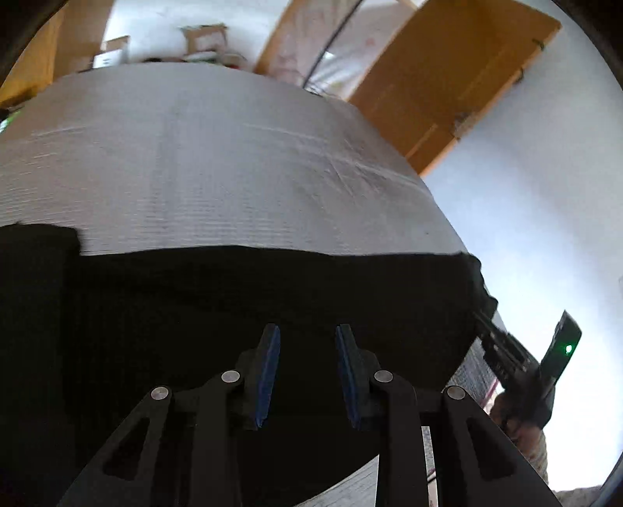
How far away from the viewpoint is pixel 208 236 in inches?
6.47

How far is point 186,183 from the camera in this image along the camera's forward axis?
178 millimetres

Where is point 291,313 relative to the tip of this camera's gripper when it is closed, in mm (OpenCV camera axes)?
(-13, -5, 30)

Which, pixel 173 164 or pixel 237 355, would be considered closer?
pixel 237 355

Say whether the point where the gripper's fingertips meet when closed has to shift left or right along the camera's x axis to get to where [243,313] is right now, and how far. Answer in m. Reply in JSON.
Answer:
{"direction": "left", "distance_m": 0.041}

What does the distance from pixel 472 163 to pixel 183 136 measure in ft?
4.41

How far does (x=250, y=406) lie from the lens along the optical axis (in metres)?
0.07

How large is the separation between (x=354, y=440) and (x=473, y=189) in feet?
4.40

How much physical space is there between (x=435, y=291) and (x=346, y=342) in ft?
0.65

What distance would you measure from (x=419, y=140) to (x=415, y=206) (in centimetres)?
97.0

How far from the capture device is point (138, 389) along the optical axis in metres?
0.09

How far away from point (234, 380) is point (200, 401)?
0.049 feet

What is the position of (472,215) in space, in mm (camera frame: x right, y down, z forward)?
(863, -282, 1056)

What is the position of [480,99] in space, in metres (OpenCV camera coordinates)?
(0.785, -0.780, 0.692)

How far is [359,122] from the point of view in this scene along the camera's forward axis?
51.5 cm

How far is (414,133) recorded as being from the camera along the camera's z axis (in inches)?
42.17

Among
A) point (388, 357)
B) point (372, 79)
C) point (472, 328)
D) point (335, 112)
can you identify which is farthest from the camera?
point (372, 79)

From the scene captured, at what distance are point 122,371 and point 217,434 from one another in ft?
0.28

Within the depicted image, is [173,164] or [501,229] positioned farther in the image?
[501,229]

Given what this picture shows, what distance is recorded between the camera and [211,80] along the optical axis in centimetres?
31.7

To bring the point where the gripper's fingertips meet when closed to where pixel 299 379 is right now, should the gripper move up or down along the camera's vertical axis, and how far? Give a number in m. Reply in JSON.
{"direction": "down", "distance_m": 0.034}

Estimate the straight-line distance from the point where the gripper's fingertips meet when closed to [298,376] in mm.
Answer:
34

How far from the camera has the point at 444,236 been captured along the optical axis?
37.0 centimetres

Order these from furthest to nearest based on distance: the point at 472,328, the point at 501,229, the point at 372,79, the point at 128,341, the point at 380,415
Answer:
the point at 372,79, the point at 501,229, the point at 472,328, the point at 128,341, the point at 380,415

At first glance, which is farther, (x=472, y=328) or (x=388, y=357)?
(x=472, y=328)

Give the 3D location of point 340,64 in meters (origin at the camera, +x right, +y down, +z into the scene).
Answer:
(0.224, -1.511, 1.299)

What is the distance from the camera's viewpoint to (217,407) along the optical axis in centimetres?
6.0
